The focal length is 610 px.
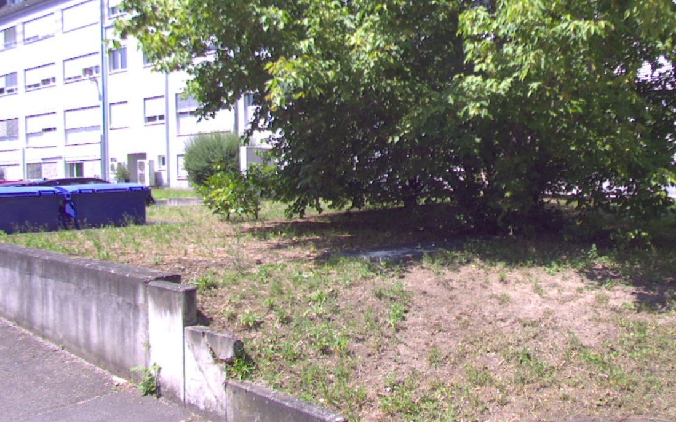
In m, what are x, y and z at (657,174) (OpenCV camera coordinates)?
(3.04, -0.34, 5.54)

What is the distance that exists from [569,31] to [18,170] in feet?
153

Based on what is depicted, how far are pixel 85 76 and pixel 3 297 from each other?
1303 inches

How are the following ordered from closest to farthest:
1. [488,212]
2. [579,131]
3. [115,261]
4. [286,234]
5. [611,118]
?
[579,131] < [115,261] < [611,118] < [488,212] < [286,234]

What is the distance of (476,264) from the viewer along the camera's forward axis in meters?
5.14

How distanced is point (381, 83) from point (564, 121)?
5.97 ft

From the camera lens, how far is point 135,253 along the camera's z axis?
237 inches

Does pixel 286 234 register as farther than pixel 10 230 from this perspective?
No

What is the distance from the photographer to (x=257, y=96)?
28.9 ft

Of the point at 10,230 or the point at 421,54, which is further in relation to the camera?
the point at 10,230

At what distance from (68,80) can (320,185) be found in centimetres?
3753

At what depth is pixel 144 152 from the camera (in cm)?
3440

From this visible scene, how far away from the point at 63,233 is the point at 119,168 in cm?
2765

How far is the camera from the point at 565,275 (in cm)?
483

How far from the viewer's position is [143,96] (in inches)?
1349

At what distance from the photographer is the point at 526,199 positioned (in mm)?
5983

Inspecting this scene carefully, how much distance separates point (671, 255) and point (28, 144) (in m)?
45.2

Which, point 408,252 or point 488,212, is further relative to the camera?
point 488,212

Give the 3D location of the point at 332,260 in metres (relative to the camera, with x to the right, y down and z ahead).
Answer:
(-0.03, 0.42, 5.48)

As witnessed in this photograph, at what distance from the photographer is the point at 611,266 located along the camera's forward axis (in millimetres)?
5106

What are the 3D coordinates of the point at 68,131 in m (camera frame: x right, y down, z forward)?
(-16.48, -4.82, 39.99)

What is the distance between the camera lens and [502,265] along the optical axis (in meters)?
5.10

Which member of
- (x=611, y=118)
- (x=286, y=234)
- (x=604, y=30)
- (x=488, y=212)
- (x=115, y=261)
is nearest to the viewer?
(x=604, y=30)
